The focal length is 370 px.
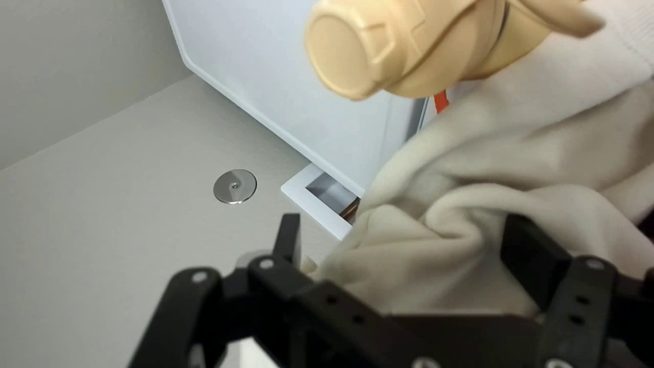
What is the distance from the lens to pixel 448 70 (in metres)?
0.142

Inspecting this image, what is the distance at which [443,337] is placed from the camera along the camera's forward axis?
88 millimetres

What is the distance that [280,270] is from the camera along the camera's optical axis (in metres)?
0.113

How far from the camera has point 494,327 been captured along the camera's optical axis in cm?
9.1

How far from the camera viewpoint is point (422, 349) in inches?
2.89

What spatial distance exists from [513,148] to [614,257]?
5.6cm

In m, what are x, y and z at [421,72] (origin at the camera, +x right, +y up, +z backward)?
(0.035, 0.043, -0.142)

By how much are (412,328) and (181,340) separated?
0.053 meters

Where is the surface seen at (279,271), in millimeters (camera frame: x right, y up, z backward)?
(-15, -26, -112)

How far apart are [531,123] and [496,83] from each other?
0.87 inches

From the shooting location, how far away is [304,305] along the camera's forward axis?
0.089 meters

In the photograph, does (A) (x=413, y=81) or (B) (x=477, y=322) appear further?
(A) (x=413, y=81)

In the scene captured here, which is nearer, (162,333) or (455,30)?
(162,333)

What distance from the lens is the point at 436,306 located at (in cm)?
16.3

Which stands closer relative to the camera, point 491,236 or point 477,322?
point 477,322

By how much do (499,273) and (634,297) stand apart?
5.7 cm

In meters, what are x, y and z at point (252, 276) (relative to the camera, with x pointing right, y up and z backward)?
(-0.023, -0.027, -0.110)

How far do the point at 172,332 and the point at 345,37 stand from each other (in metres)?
0.108

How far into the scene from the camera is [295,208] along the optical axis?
32.08 inches

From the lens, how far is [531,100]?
154 mm
